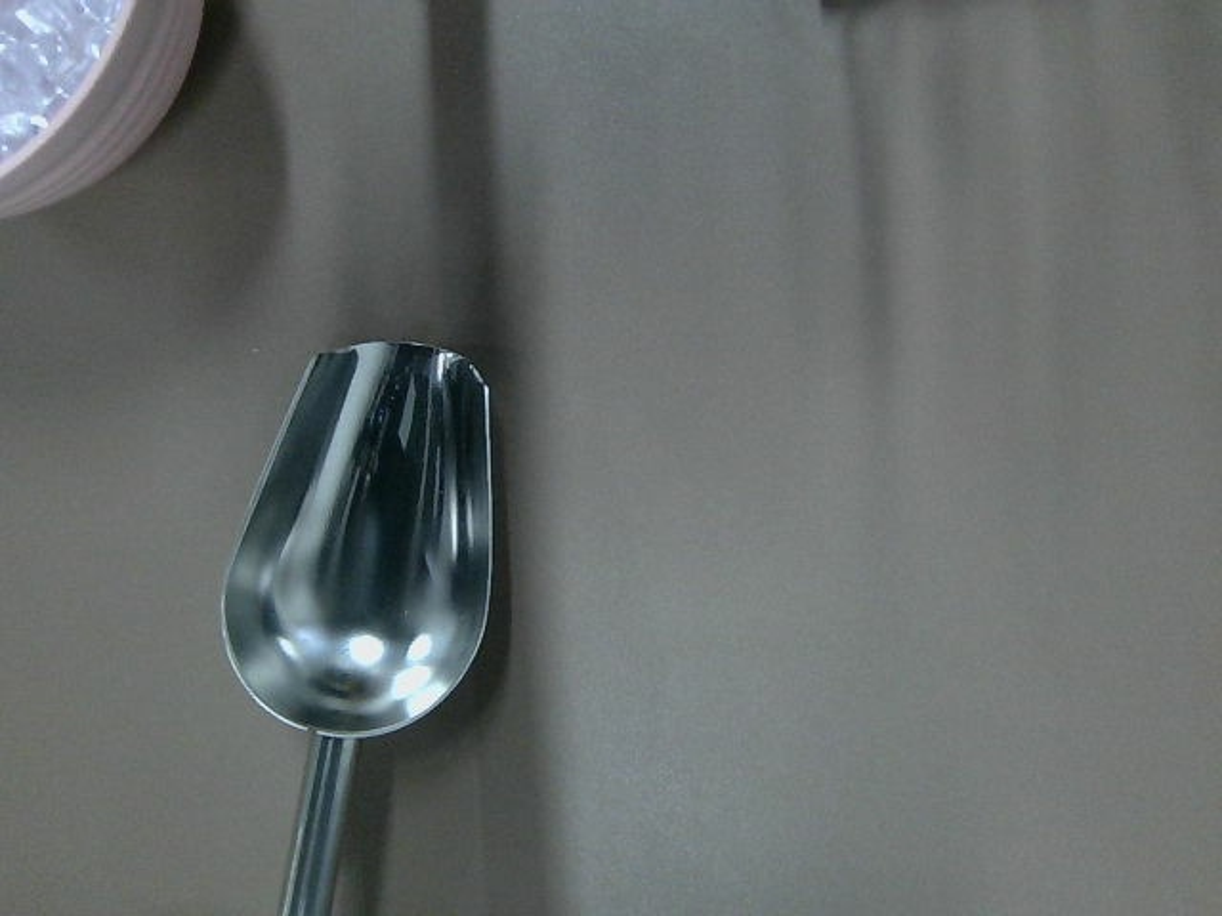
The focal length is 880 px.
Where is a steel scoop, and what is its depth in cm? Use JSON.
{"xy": [365, 554], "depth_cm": 33.0}
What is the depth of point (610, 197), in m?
0.35
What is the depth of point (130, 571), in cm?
36.3
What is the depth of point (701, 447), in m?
0.35
